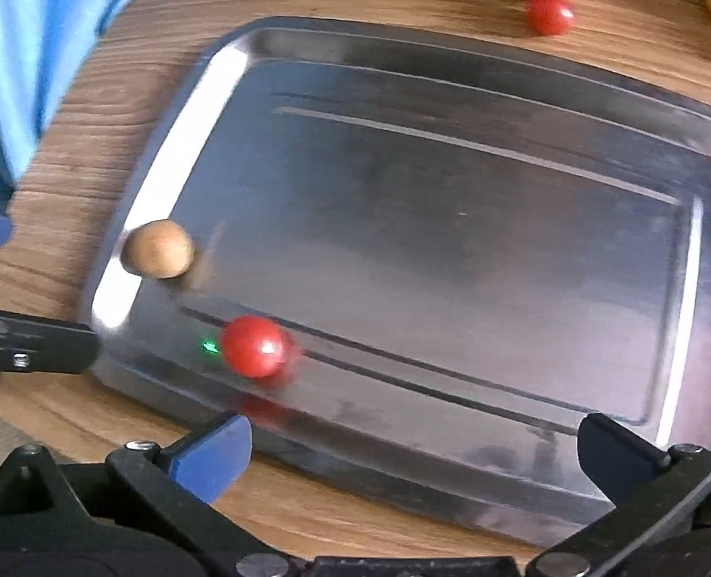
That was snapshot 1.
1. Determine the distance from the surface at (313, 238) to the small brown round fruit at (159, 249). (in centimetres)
6.9
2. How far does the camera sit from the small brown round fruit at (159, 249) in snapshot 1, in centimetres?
21.5
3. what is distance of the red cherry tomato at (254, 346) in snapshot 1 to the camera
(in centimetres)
19.5
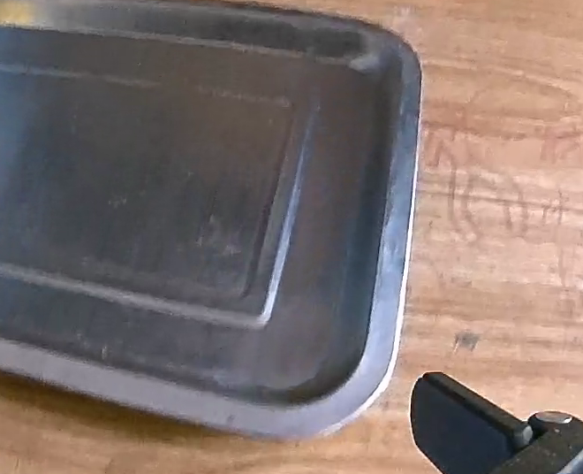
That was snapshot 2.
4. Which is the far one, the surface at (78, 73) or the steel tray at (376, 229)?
surface at (78, 73)
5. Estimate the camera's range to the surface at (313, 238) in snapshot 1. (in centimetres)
22.1
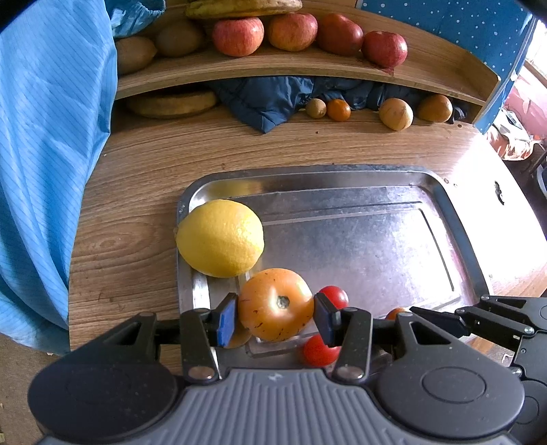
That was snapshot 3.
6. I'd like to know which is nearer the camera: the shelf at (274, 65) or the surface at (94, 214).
surface at (94, 214)
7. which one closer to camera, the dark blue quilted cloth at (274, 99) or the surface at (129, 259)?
surface at (129, 259)
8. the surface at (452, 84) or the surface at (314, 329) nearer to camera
surface at (314, 329)
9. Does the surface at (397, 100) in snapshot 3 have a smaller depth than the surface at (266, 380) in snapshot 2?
No
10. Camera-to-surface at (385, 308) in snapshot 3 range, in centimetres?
19.8
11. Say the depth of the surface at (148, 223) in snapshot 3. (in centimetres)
21.2
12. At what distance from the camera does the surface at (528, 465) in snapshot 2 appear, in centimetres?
8.0
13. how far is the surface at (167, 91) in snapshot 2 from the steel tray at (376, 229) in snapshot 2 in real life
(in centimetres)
12.0
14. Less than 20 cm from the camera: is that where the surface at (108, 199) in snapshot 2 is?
No
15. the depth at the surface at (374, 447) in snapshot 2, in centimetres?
20.7
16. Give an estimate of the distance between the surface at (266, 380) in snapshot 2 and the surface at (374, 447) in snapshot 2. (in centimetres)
4.3
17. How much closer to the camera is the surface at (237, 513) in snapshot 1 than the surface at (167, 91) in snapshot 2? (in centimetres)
10.3
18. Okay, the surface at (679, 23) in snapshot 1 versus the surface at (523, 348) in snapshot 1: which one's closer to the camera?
surface at (523, 348) in snapshot 1
